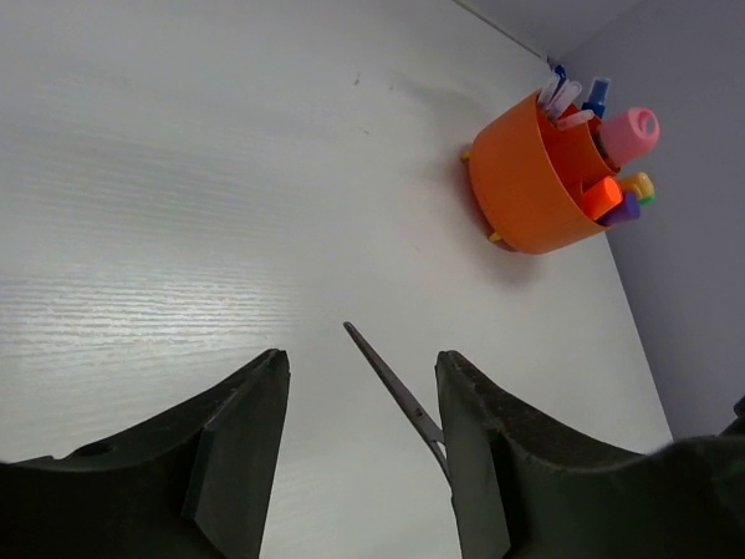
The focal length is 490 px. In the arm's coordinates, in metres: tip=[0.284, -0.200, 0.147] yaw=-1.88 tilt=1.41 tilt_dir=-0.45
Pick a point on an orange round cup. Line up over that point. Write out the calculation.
Orange round cup: pixel (524, 199)
Going straight down, the gripper lands at: (192, 433)
Error right in the image ~ 0.238 m
Error up in the image ~ 0.229 m
Image right, in the arm's axes = (cos(yaw), sin(yaw)) = (cos(-1.88), sin(-1.88)) = (-0.304, -0.953)
Image up, in the arm's axes = (-sin(yaw), cos(yaw)) = (0.953, -0.304)
Move = error right * image right + error up * image up = 0.238 * (-0.304, -0.953) + 0.229 * (0.953, -0.304) = (0.146, -0.296) m
New position = tip + move = (0.284, -0.200) + (0.146, -0.296) = (0.430, -0.496) m
Length of the move = sqrt(0.146**2 + (-0.296)**2) = 0.330 m
Lined up to begin with (within 0.02 m)? 0.330 >= 0.02, so no
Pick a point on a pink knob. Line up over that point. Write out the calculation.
Pink knob: pixel (629, 136)
Going straight down, the gripper lands at: (192, 433)
Error right in the image ~ 0.269 m
Error up in the image ~ 0.258 m
Image right, in the arm's axes = (cos(yaw), sin(yaw)) = (cos(-1.88), sin(-1.88)) = (-0.304, -0.953)
Image up, in the arm's axes = (-sin(yaw), cos(yaw)) = (0.953, -0.304)
Move = error right * image right + error up * image up = 0.269 * (-0.304, -0.953) + 0.258 * (0.953, -0.304) = (0.164, -0.335) m
New position = tip + move = (0.284, -0.200) + (0.164, -0.335) = (0.448, -0.535) m
Length of the move = sqrt(0.164**2 + (-0.335)**2) = 0.373 m
Lined up to begin with (within 0.02 m)? 0.373 >= 0.02, so no
